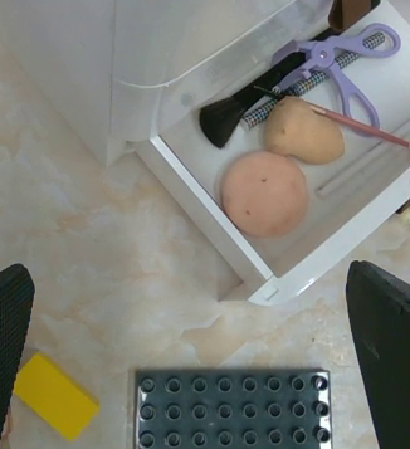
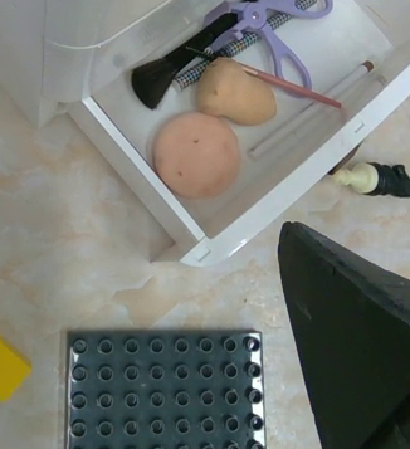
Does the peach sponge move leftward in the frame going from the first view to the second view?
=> yes
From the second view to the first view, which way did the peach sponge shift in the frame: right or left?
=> right
